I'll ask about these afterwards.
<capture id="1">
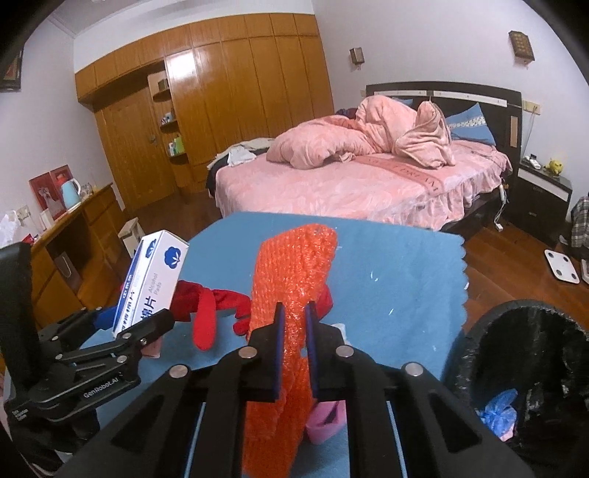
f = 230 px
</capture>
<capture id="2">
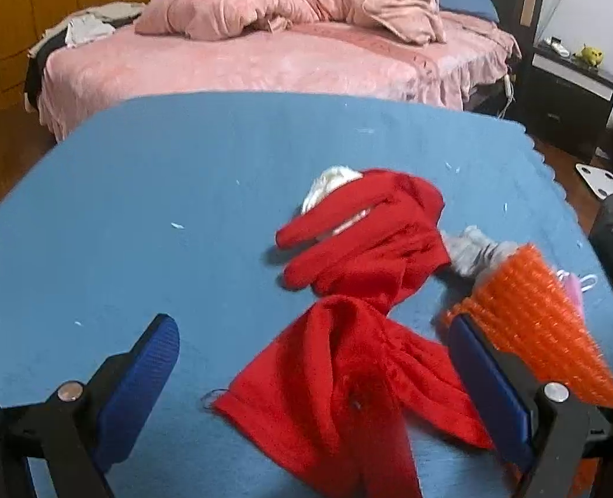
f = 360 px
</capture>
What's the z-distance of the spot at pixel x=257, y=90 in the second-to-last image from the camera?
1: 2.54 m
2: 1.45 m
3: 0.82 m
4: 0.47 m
1
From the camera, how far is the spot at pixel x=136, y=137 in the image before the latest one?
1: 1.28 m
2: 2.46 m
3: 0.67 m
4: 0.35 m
2
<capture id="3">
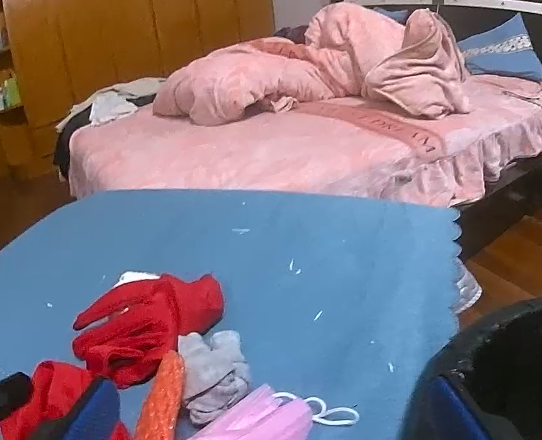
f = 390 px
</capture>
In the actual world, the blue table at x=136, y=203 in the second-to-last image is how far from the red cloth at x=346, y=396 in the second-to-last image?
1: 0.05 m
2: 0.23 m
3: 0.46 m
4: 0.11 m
2
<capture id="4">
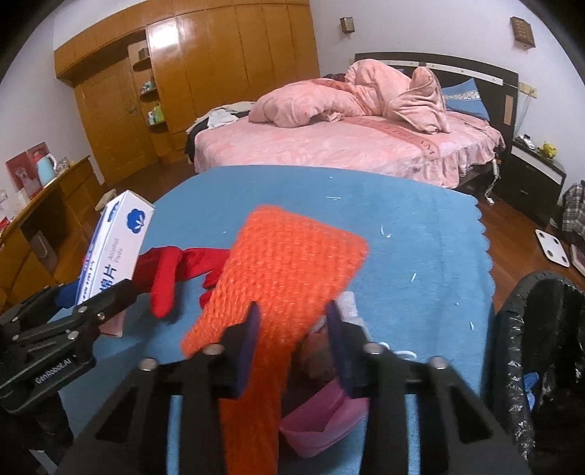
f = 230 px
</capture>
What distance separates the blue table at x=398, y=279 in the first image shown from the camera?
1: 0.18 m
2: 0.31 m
2
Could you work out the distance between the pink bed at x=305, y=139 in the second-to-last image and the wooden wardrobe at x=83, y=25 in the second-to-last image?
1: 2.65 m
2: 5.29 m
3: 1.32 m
1
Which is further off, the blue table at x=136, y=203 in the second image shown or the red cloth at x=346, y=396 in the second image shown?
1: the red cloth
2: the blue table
2
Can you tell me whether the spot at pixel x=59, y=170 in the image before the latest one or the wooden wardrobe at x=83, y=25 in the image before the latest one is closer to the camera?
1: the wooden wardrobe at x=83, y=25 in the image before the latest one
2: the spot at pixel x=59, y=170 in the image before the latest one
2
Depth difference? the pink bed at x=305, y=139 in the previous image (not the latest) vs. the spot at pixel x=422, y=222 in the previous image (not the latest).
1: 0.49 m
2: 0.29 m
1
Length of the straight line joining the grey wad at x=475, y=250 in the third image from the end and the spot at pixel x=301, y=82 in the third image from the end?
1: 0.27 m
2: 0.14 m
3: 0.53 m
3
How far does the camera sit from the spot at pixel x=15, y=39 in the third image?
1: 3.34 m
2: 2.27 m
2
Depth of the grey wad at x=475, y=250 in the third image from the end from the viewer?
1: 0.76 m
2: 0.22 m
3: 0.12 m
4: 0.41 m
2
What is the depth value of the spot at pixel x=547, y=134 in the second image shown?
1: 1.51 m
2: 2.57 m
1
